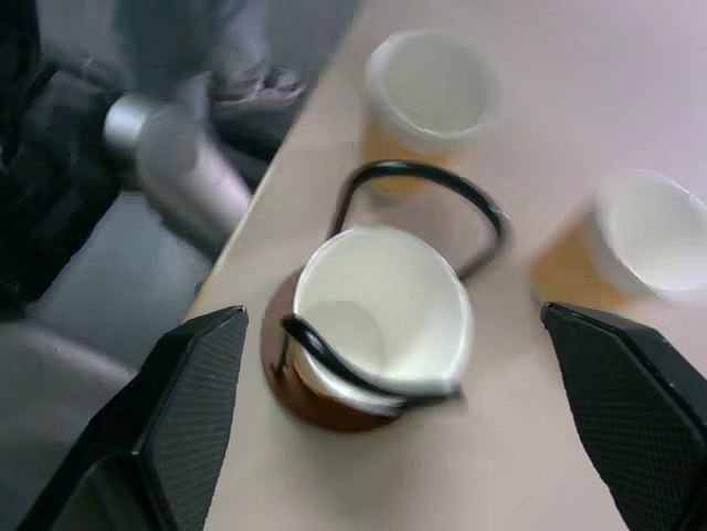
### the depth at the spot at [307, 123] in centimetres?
31.8 centimeters

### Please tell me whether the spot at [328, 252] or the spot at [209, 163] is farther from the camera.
the spot at [209, 163]

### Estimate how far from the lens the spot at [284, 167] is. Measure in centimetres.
30.1 centimeters

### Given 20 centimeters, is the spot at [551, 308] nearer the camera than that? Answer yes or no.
yes

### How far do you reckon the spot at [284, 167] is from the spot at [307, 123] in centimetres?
4.3 centimeters

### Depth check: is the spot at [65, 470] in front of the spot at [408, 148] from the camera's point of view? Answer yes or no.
yes

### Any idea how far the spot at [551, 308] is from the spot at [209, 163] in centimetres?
41.8 centimeters

